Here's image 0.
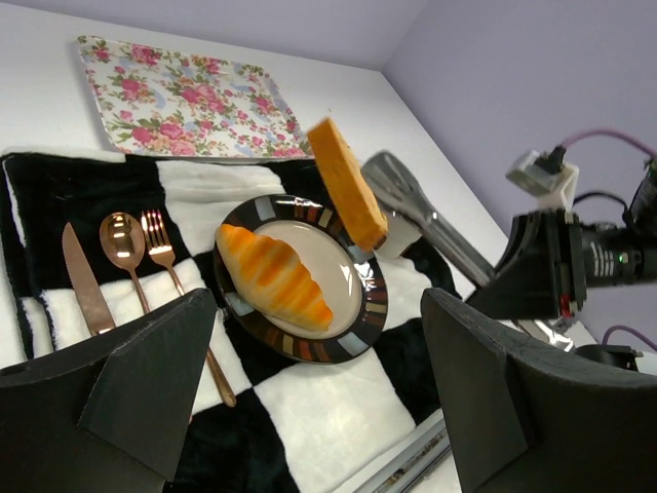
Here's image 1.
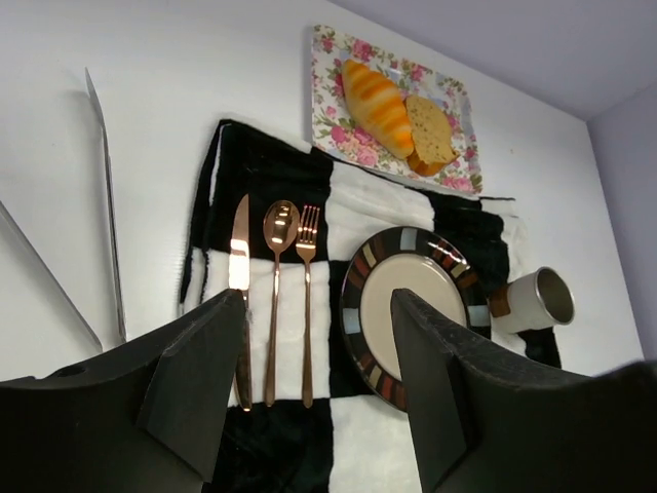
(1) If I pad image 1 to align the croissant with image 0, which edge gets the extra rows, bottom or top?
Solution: top
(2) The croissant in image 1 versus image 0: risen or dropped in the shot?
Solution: risen
